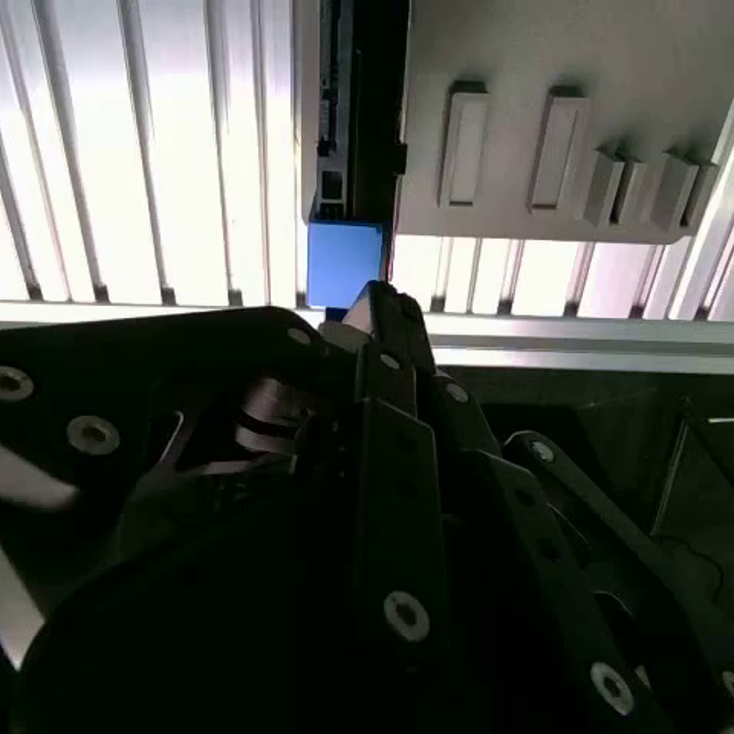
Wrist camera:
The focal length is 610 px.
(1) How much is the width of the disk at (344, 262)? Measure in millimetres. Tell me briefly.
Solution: 22 mm, roughly.
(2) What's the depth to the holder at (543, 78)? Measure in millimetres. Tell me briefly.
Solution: 279 mm from the camera.
